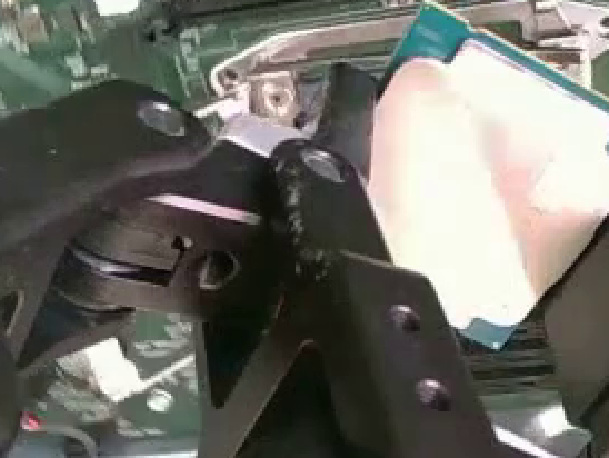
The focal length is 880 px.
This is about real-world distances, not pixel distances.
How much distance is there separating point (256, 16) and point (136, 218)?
0.123 meters

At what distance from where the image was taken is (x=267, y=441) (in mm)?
77

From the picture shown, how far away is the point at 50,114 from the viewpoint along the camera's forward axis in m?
0.099

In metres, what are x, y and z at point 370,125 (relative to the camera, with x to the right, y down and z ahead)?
(0.010, -0.015, 0.131)

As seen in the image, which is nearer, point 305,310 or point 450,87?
point 305,310

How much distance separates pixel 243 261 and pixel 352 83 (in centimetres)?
4.5

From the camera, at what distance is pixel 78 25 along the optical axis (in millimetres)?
225

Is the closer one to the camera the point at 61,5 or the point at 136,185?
the point at 136,185

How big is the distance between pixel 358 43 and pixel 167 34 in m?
0.046

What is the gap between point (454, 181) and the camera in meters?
0.140

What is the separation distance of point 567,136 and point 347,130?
35mm

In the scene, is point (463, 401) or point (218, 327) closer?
point (463, 401)

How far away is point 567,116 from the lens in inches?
5.25

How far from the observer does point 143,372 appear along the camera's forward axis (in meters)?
0.285

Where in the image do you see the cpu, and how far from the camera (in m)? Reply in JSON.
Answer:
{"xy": [498, 192], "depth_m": 0.141}

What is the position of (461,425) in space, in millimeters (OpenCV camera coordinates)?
(14, 17, 75)

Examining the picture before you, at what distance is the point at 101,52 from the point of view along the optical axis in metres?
0.229

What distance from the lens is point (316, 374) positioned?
90 millimetres
